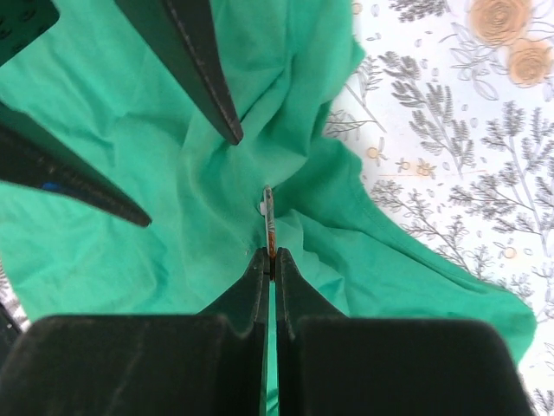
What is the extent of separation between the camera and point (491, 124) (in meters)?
0.252

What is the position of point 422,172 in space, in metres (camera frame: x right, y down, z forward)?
(0.114, -0.031, 0.266)

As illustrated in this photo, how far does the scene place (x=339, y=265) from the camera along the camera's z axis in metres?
0.283

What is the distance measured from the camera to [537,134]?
249 mm

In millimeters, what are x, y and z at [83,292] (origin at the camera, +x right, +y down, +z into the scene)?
(-188, 78, 326)

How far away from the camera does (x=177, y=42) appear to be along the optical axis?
109 mm

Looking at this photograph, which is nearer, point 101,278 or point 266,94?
point 266,94

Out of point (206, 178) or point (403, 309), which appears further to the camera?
point (403, 309)

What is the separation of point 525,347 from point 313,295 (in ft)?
0.839

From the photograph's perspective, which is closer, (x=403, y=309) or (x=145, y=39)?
(x=145, y=39)

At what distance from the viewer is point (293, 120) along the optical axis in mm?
240

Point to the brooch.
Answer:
(269, 217)

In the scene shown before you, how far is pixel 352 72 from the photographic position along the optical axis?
0.844 feet

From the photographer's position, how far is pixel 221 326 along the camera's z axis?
38 mm

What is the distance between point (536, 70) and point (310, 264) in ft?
0.701

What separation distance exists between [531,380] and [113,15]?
1.500 feet

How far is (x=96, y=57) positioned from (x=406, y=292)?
1.054 ft

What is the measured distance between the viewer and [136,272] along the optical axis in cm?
31.2
